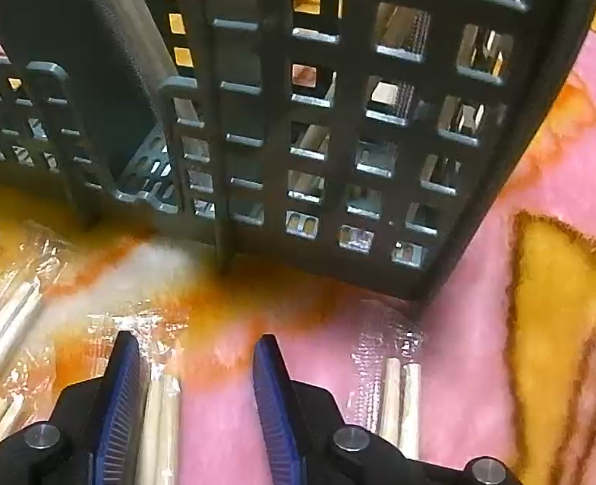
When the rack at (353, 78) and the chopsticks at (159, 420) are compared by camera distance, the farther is the chopsticks.
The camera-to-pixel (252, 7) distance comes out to 7.2 centimetres.
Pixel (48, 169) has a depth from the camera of 13.0 centimetres.
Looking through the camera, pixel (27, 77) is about 9.5 centimetres away.
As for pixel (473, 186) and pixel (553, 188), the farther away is pixel (553, 188).
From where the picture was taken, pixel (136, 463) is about 10.2 centimetres away.
